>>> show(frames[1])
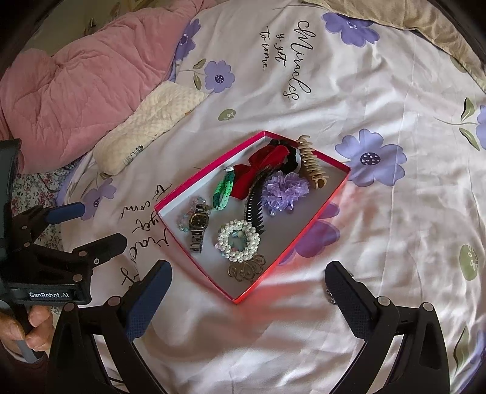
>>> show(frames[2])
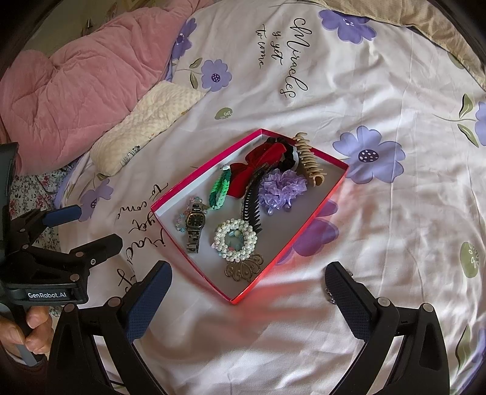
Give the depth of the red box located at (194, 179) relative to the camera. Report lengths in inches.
Close to 13.2 inches.

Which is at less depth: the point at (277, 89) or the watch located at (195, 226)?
That's the watch located at (195, 226).

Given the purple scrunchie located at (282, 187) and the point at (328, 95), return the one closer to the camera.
Going with the purple scrunchie located at (282, 187).

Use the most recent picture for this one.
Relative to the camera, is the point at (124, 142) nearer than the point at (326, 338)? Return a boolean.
False

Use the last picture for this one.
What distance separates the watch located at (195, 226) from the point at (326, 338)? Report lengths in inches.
I'd say 9.0 inches.

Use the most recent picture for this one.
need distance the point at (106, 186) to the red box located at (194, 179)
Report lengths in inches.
Somewhere around 11.5 inches.

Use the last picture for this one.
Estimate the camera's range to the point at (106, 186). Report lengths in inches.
It's roughly 15.9 inches from the lens.

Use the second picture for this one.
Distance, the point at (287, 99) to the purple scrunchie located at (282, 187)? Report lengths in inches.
11.7 inches

